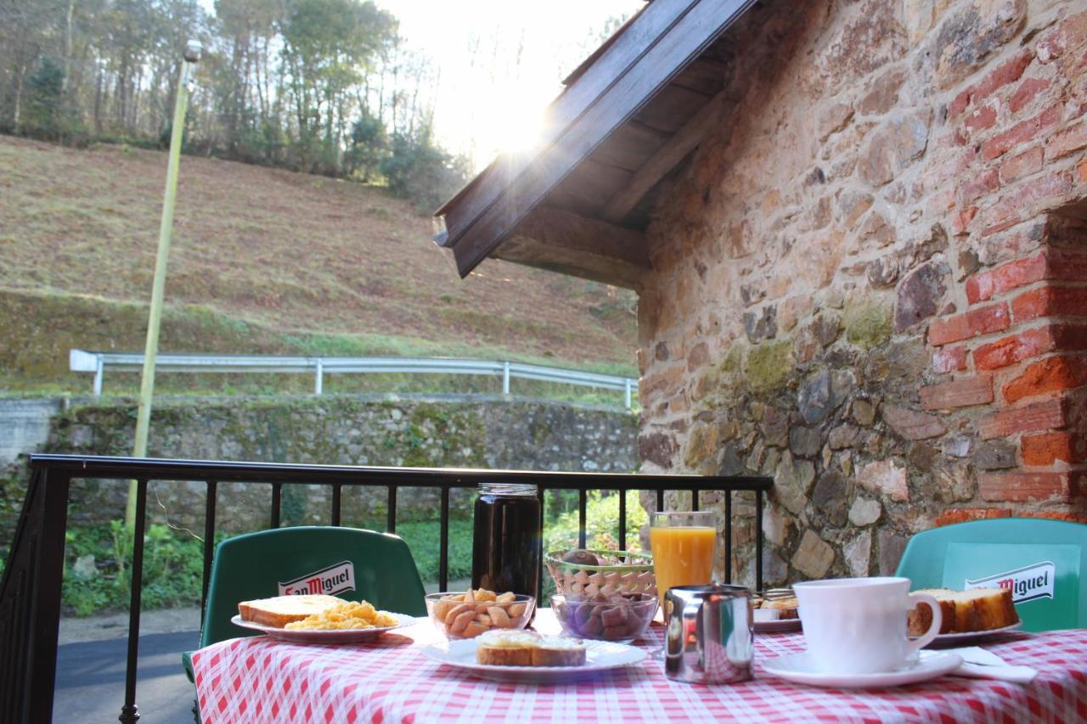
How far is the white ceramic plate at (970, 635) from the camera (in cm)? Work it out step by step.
Edge pixels: (929, 645), (1025, 632)
True span ≈ 12.6 cm
Span in pixels = √((1025 - 929)² + (645 - 632)²) = 97 px
Focal length ≈ 830 px
Depth = focal length · true span / span in pixels = 830 · 12.6 / 97 = 107.8 cm
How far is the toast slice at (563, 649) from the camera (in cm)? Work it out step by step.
Edge pixels: (535, 654), (586, 654)
True span ≈ 5.5 cm
Span in pixels = 586 - 535 = 51 px
Depth = focal length · true span / span in pixels = 830 · 5.5 / 51 = 89.5 cm
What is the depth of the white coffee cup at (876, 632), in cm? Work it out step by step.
Edge pixels: (802, 629), (942, 620)
True span ≈ 14.6 cm
Span in pixels = √((942 - 802)² + (629 - 620)²) = 140 px
Depth = focal length · true span / span in pixels = 830 · 14.6 / 140 = 86.6 cm
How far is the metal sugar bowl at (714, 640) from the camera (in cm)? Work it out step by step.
Edge pixels: (710, 583), (710, 684)
True span ≈ 10.8 cm
Span in pixels = 684 - 583 = 101 px
Depth = focal length · true span / span in pixels = 830 · 10.8 / 101 = 88.8 cm
